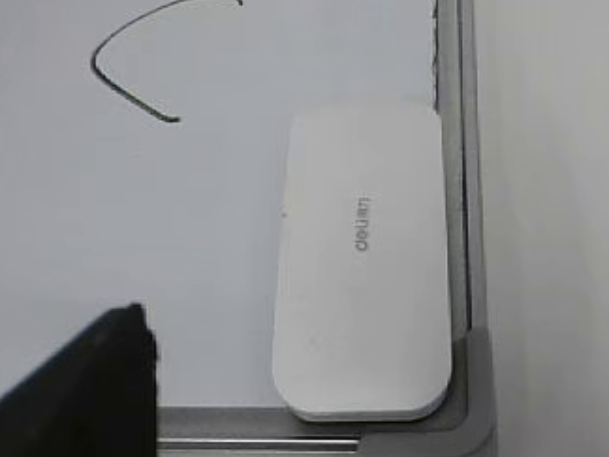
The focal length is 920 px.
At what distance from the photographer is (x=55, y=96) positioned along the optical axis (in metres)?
0.436

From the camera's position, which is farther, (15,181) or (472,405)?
(15,181)

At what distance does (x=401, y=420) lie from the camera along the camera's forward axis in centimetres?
32.5

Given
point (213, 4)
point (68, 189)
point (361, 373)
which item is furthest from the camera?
point (213, 4)

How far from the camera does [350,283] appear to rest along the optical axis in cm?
33.4

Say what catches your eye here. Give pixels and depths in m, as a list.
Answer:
- white eraser [361, 264]: 0.337 m

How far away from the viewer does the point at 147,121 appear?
42.3cm

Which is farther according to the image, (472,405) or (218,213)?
(218,213)

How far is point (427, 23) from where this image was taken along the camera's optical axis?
0.436 metres

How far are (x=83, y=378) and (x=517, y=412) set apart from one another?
0.864 feet

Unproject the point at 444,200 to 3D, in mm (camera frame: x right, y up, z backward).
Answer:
(54, 11, -350)

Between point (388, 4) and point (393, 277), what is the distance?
17.0 cm

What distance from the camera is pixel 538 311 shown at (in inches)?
14.02

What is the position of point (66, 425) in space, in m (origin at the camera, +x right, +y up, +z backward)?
(-0.022, -0.019, -0.093)

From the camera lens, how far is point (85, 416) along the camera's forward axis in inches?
3.82

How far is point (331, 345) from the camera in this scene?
323 millimetres

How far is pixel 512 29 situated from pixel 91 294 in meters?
0.227

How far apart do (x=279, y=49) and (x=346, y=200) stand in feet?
0.379
